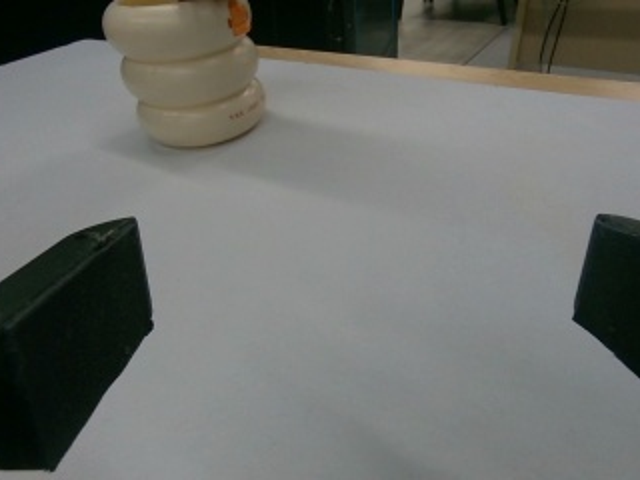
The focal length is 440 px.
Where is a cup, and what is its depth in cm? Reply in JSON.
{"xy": [189, 73], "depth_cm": 29.6}
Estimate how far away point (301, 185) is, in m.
0.280
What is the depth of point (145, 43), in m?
0.284
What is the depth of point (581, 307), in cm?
8.9
